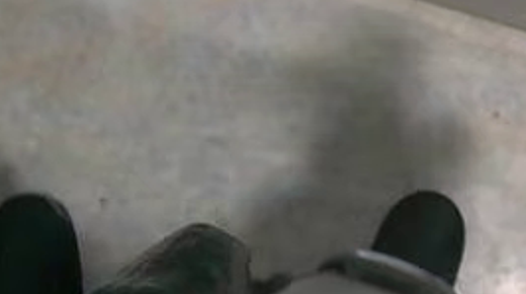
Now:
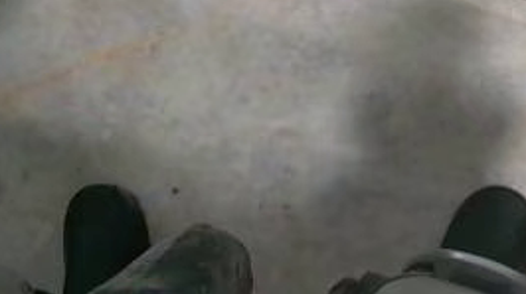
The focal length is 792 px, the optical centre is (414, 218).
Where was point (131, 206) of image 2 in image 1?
[60, 215]
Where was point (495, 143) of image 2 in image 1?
[424, 149]
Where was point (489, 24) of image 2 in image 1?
[415, 34]
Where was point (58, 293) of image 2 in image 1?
out of view
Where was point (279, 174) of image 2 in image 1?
[209, 182]
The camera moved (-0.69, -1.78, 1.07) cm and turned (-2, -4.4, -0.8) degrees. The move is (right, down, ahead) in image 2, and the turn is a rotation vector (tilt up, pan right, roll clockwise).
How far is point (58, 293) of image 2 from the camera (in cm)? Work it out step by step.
Same point in image 1: out of view, so can't triangulate
Depth by eye: about 65.1 cm
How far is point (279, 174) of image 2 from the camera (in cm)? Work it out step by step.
Same point in image 1: (209, 182)
Lens distortion: small
Without the rotation = (209, 182) rotated by (2, 4.4, 0.8) degrees = (273, 153)
Parallax in y = 153 - 174 = -21 px
Pixels from centre = 153 - 218 = -65 px
Depth = (focal length * move down - pixels from centre * move ahead) / parallax = (792 * (-1.78) - (-65) * 1.07) / (-21) = (-1409.76 - (-69.55)) / (-21) = -1340.21 / (-21) = 63.8 cm
